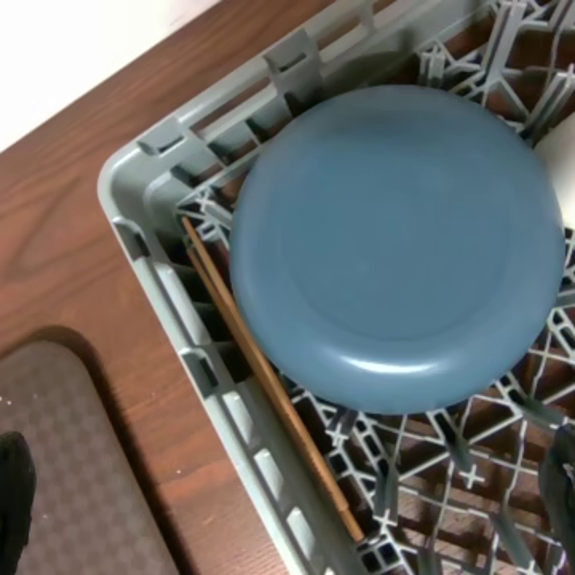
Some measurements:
- Teleop here, how wide is the dark-blue bowl so I can set the jaws, in cm? Tell me briefly.
- The dark-blue bowl: about 17.8 centimetres.
- How far back from the lens is the dark-blue bowl, in cm? Tell me briefly.
- 27.2 centimetres, roughly.
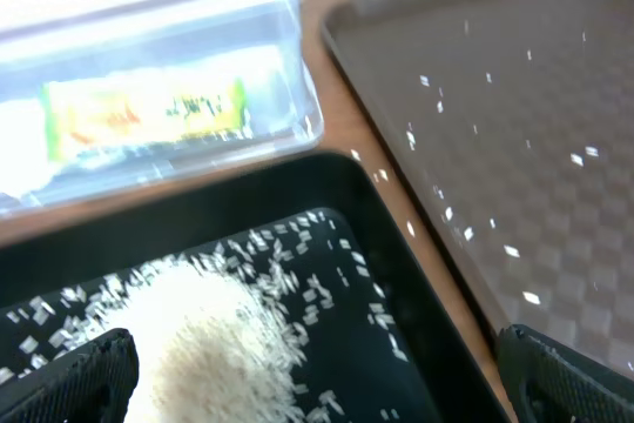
- Teleop here, how wide is the yellow-green snack wrapper so I can set the jaws, in cm? Tell me briefly.
- The yellow-green snack wrapper: about 4.6 centimetres.
- How far back from the lens is the yellow-green snack wrapper, in cm? Tell me briefly.
- 25.7 centimetres, roughly.
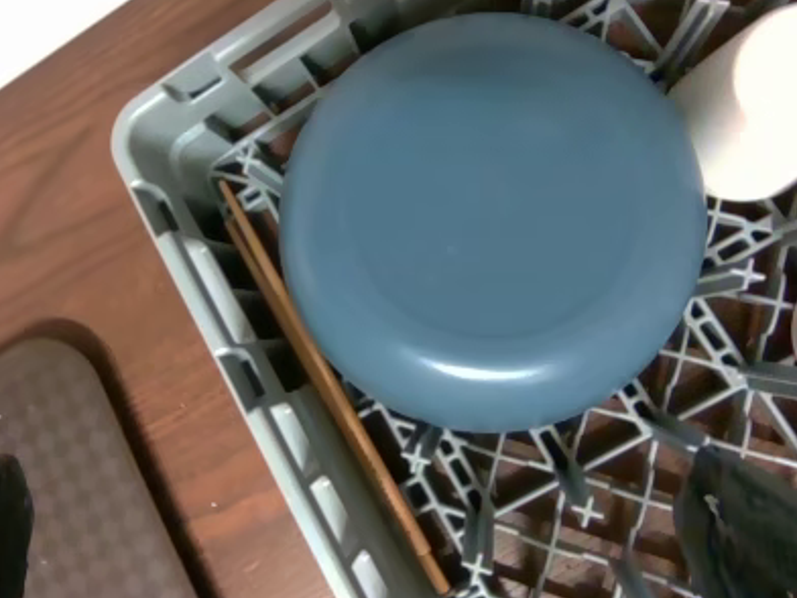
- Teleop here, how wide is the light-blue bowl at <497, 210> so I can set the jaws, in cm? Tell me briefly.
- The light-blue bowl at <497, 210>: about 17.8 centimetres.
- How far back from the lens is the light-blue bowl at <497, 210>, in cm? Tell me briefly.
- 27.1 centimetres, roughly.
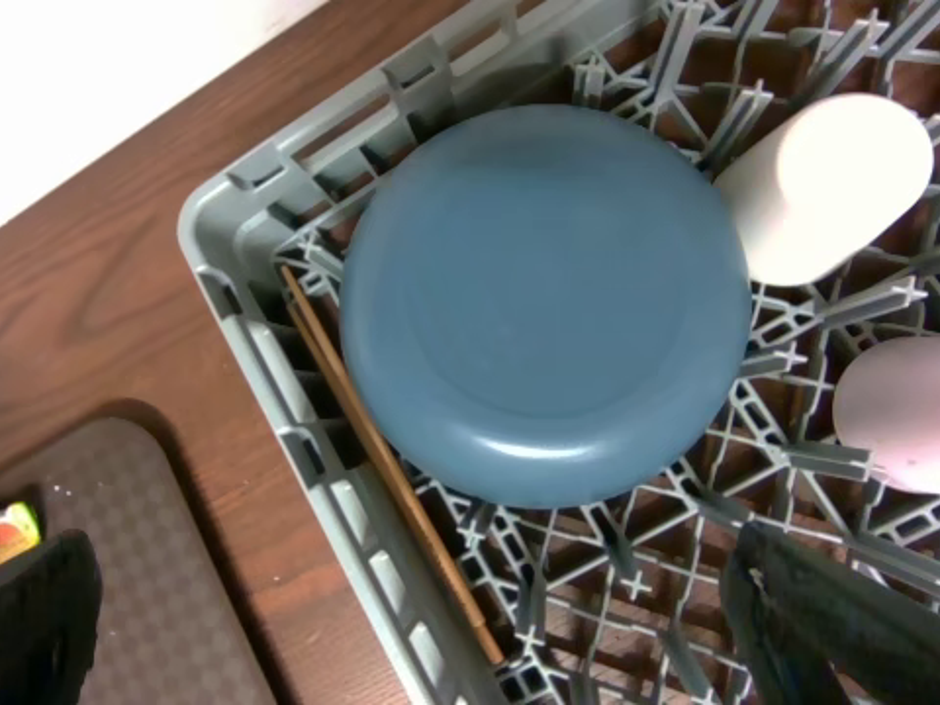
- How far back from the lens is the light-blue bowl, in cm? Tell me briefly.
- 27.1 centimetres, roughly.
